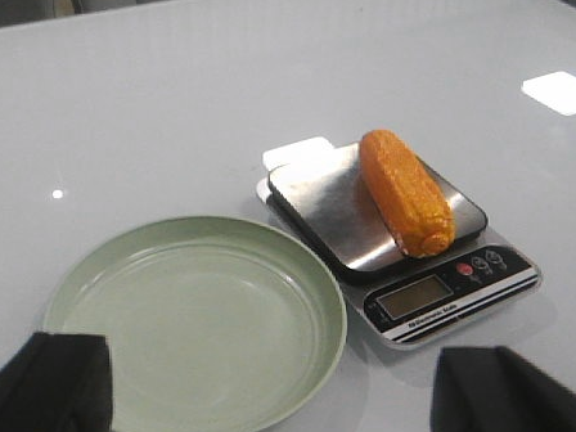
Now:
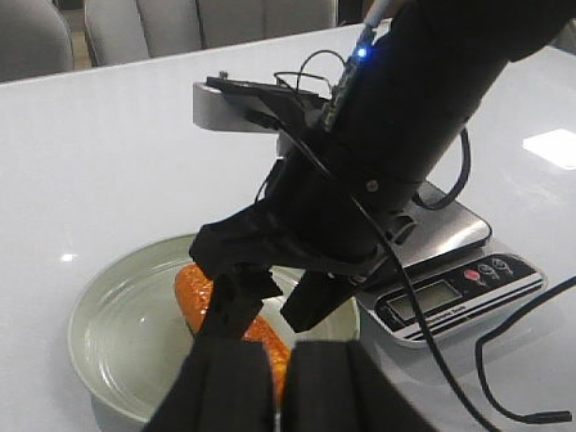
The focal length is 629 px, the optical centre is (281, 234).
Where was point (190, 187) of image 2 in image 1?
[176, 161]
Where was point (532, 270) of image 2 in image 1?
[527, 264]
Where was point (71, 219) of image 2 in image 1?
[50, 197]
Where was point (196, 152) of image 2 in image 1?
[182, 121]
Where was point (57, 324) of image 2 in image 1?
[34, 317]
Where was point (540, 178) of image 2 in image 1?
[540, 156]
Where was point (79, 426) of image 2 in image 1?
hidden
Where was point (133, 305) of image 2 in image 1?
[113, 298]
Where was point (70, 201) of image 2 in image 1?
[49, 176]
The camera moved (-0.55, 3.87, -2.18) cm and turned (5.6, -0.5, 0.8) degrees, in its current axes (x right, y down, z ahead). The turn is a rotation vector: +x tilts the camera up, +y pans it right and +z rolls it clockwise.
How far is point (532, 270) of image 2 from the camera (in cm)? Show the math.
Same point in image 1: (527, 264)
Lens distortion: small
Without the rotation = (527, 264) rotated by (-5.6, 0.5, -0.8) degrees = (537, 323)
Shift in y = 323 - 270 = 53 px
Pixels from centre = 323 - 234 = 89 px
Depth = (focal length * move down - pixels from centre * move ahead) / shift = (629 * 3.87 - 89 * (-2.18)) / 53 = (2434.23 - (-194.02)) / 53 = 2628.25 / 53 = 49.6 cm
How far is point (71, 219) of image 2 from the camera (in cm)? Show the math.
Same point in image 1: (50, 197)
Lens distortion: small
Without the rotation = (50, 197) rotated by (-5.6, 0.5, -0.8) degrees = (56, 262)
Shift in y = 262 - 219 = 43 px
Pixels from centre = 262 - 234 = 28 px
Depth = (focal length * move down - pixels from centre * move ahead) / shift = (629 * 3.87 - 28 * (-2.18)) / 43 = (2434.23 - (-61.04)) / 43 = 2495.27 / 43 = 58.0 cm
